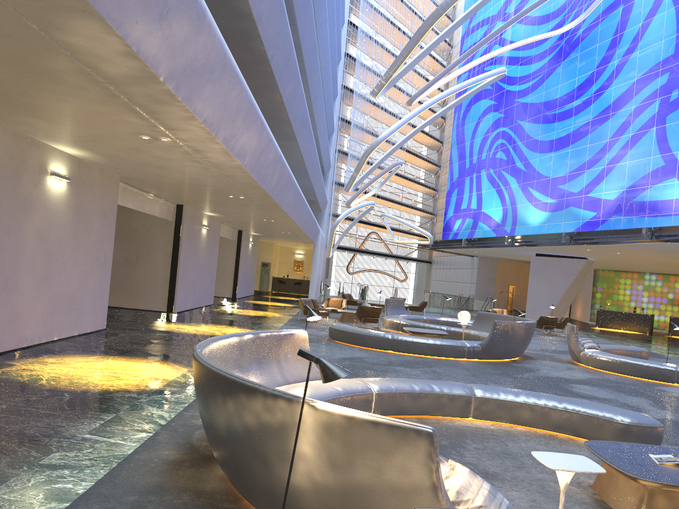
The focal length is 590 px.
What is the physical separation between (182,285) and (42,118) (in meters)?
11.4

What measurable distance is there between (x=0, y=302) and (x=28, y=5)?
19.8 ft

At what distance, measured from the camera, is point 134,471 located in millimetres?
4685

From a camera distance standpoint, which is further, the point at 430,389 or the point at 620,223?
the point at 620,223

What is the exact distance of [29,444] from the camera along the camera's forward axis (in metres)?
5.12

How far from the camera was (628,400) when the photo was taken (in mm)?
10231

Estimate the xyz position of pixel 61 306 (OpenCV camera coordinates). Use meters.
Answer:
(-5.18, 0.60, 10.97)

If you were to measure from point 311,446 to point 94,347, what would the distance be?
8360 mm

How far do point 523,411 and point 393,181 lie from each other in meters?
52.6

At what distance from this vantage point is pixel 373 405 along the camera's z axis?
23.3ft

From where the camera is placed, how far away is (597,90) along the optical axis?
96.1 ft

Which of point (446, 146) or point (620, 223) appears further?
point (446, 146)

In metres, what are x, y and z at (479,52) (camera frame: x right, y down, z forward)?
(9.83, -15.63, 41.38)

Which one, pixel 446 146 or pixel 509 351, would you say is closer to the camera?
pixel 509 351

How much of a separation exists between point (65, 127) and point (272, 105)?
34.3 feet

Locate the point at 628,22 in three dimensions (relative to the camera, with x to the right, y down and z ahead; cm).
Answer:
(1362, -1185, 2766)

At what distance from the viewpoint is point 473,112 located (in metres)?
41.4

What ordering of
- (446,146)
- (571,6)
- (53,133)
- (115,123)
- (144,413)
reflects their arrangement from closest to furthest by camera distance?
1. (144,413)
2. (115,123)
3. (53,133)
4. (571,6)
5. (446,146)

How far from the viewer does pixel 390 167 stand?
32.5 m

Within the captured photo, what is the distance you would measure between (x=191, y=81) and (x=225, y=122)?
176cm

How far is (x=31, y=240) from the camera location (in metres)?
9.70

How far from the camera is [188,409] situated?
6757mm

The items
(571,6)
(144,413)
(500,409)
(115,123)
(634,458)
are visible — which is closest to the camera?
(634,458)
